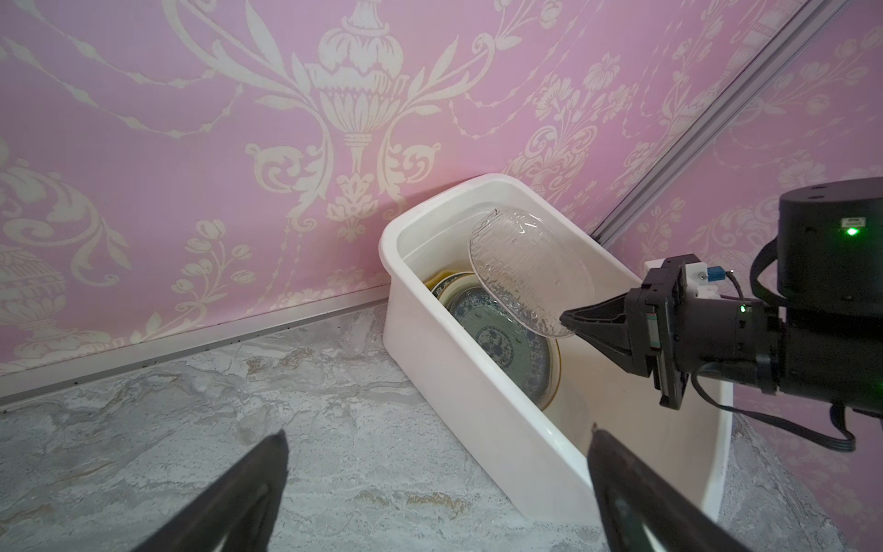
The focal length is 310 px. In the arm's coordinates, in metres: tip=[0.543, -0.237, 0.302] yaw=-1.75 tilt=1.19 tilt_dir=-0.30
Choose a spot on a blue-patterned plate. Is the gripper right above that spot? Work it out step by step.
Blue-patterned plate: pixel (497, 339)
Going straight down, the gripper lands at: (351, 522)
Offset right in the image ≈ 0.153 m
Offset up in the image ≈ 0.176 m
Image right, in the arm's axes = (cos(yaw), sin(yaw)) = (cos(-1.75), sin(-1.75)) = (-0.178, -0.984)
Image up, in the arm's axes = (-sin(yaw), cos(yaw)) = (0.984, -0.178)
Move = offset right × image right + offset up × image up = 0.153 × (-0.178, -0.984) + 0.176 × (0.984, -0.178) = (0.146, -0.182) m
Target = tip + move = (0.543, -0.237) + (0.146, -0.182) = (0.689, -0.419) m
Distance to move = √(0.146² + (-0.182)²) = 0.233 m
Lined up (within 0.02 m)? 0.233 ≥ 0.02, so no
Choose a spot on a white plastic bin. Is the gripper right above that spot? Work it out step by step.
White plastic bin: pixel (454, 382)
Going straight down, the gripper lands at: (351, 522)
Offset right in the image ≈ 0.072 m
Offset up in the image ≈ 0.094 m
Image right, in the arm's axes = (cos(yaw), sin(yaw)) = (cos(-1.75), sin(-1.75)) = (-0.178, -0.984)
Image up, in the arm's axes = (-sin(yaw), cos(yaw)) = (0.984, -0.178)
Move = offset right × image right + offset up × image up = 0.072 × (-0.178, -0.984) + 0.094 × (0.984, -0.178) = (0.080, -0.088) m
Target = tip + move = (0.543, -0.237) + (0.080, -0.088) = (0.623, -0.325) m
Distance to move = √(0.080² + (-0.088)²) = 0.119 m
Lined up (within 0.02 m)? 0.119 ≥ 0.02, so no
